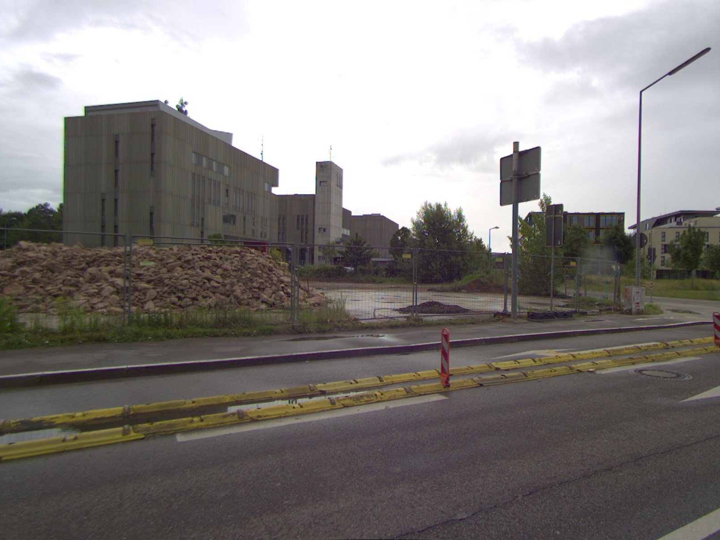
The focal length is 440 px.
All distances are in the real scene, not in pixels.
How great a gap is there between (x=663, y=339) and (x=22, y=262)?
19408 millimetres

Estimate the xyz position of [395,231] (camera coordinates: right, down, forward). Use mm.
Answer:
(4712, -4761, 57043)

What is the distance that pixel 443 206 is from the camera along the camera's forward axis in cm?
4672

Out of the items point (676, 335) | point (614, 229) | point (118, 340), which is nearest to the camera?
point (118, 340)

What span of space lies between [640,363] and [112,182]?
7666cm

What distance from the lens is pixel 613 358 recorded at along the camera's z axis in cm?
736

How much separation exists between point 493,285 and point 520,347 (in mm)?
23450

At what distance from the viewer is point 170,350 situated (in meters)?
7.60

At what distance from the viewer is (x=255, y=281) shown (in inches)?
651

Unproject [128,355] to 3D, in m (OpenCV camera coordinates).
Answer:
(-3.64, 1.29, 7.19)

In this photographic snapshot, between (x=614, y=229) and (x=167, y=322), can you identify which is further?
(x=614, y=229)

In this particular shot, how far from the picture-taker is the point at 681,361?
7289 mm

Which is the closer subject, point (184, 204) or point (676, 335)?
point (676, 335)

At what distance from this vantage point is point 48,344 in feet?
26.1

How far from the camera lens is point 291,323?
33.9ft

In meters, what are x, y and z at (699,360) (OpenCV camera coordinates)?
(5.89, 1.50, 7.38)

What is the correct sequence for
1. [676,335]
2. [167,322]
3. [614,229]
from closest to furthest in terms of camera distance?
[167,322] → [676,335] → [614,229]

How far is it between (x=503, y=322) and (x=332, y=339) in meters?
5.21

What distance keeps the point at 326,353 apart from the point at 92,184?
75.7 meters

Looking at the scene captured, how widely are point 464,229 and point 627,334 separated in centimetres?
3675

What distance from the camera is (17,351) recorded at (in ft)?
24.4

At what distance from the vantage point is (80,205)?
71294mm

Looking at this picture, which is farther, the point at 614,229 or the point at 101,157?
the point at 101,157
